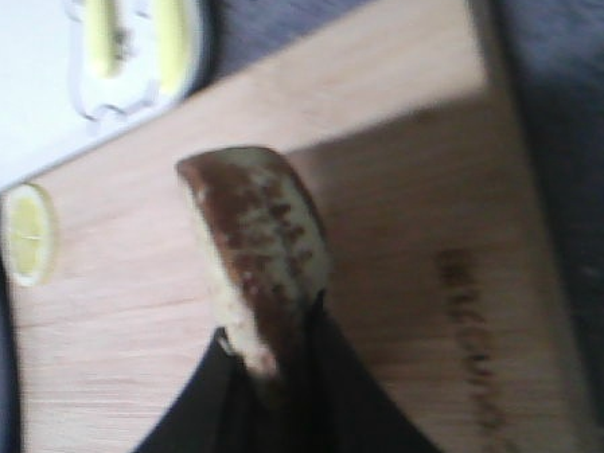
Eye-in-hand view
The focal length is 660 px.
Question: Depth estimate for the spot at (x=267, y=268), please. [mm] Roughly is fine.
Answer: 103

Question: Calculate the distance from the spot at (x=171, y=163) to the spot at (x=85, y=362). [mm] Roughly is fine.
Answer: 123

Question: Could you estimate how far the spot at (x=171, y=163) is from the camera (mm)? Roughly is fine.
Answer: 298

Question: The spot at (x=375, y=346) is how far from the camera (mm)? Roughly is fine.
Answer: 224

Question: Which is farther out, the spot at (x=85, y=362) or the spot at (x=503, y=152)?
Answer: spot at (x=85, y=362)

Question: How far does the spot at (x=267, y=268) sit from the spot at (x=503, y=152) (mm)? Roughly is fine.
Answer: 115

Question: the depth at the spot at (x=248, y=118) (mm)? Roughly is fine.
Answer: 266

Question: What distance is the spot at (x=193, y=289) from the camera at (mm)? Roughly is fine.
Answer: 288

